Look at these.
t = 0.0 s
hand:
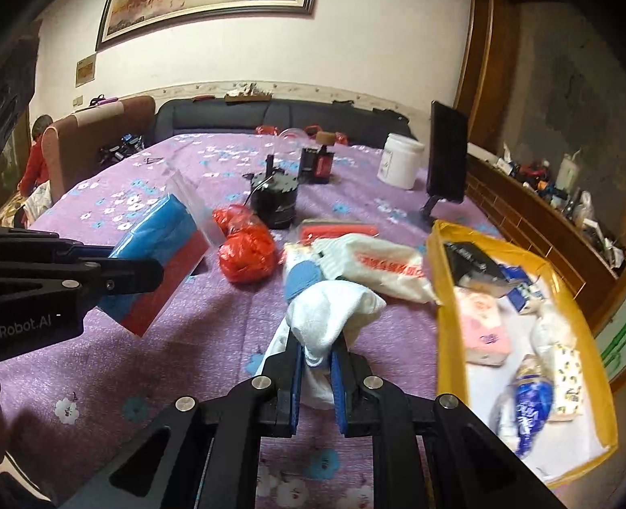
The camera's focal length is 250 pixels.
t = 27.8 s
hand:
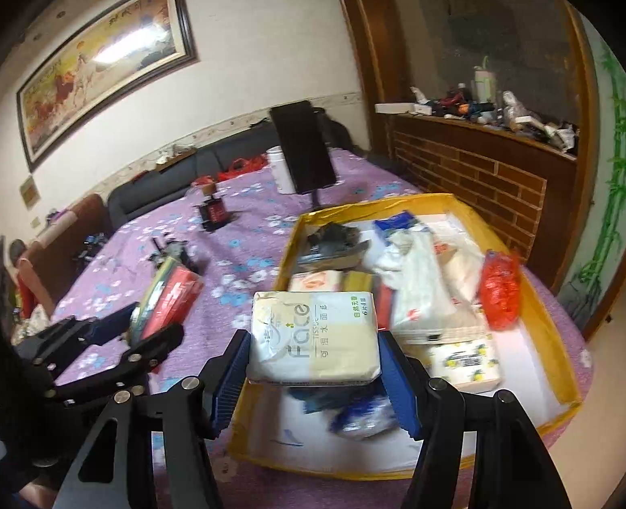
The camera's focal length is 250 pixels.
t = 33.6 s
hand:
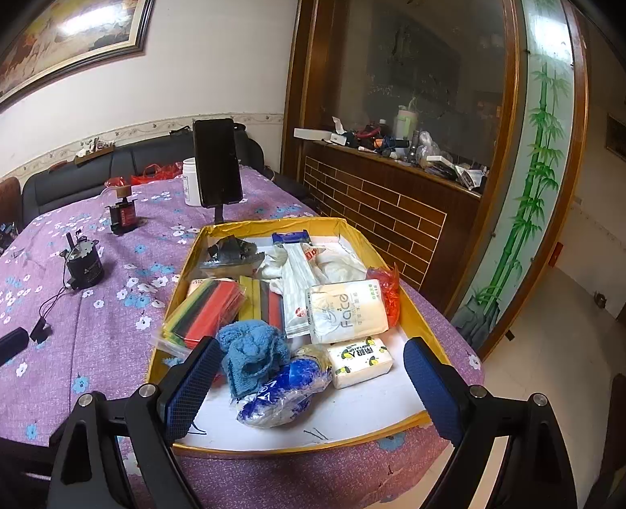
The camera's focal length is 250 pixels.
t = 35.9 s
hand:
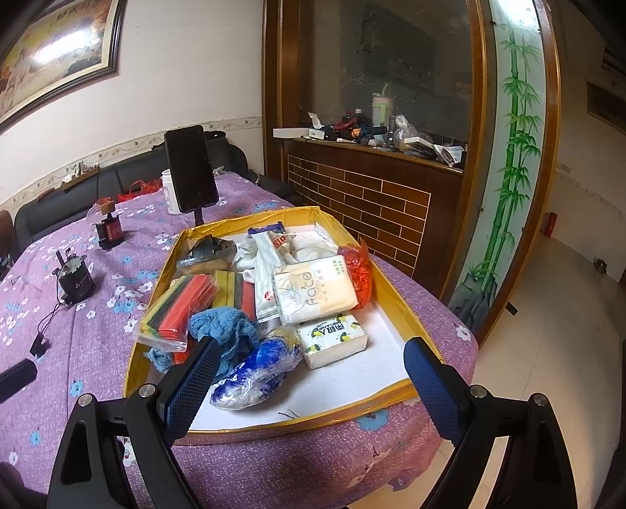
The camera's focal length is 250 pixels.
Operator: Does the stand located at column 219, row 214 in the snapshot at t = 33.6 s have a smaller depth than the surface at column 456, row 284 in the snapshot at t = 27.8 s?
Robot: No.
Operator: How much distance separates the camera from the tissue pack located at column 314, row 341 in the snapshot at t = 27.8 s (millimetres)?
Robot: 108 mm.
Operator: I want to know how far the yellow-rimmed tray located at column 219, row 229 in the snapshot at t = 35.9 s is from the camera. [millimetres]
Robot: 373 mm.
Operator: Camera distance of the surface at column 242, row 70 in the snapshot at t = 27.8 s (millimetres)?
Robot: 1381 mm.
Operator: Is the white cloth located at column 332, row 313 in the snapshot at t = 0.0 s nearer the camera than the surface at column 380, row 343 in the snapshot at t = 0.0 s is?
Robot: Yes.
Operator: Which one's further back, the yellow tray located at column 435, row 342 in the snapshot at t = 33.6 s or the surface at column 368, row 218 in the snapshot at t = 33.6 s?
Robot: The surface at column 368, row 218 in the snapshot at t = 33.6 s.
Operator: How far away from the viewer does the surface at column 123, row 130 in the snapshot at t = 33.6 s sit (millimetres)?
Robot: 1194 mm.
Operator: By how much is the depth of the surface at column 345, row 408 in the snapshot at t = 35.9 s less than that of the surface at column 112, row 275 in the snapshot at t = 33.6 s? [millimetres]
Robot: 157 mm.
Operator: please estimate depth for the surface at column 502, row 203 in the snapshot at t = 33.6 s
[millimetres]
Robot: 687 mm.
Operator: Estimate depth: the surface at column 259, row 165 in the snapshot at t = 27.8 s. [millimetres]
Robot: 1284 mm.
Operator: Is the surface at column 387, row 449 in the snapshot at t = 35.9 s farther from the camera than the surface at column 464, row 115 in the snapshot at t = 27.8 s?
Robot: No.
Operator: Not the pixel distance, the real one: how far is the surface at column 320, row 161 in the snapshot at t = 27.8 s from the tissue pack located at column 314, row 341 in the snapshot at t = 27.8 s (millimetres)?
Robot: 341 mm.
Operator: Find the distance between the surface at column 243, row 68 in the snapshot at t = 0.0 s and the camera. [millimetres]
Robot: 1365 mm.
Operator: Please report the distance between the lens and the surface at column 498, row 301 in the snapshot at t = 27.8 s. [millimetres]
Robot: 157 mm.
